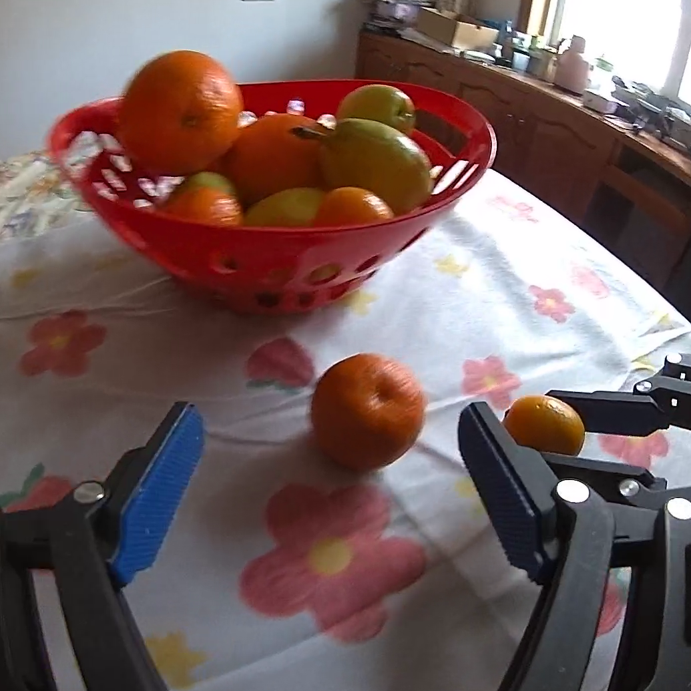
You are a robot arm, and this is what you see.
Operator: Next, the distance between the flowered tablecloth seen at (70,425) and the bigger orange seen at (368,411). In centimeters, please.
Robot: Roughly 13.8 cm
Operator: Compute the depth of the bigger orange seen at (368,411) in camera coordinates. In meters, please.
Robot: Roughly 0.141 m
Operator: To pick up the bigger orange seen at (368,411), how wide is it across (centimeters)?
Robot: Roughly 4.3 cm
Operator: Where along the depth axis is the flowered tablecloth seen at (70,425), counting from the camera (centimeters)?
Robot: Roughly 15.7 cm
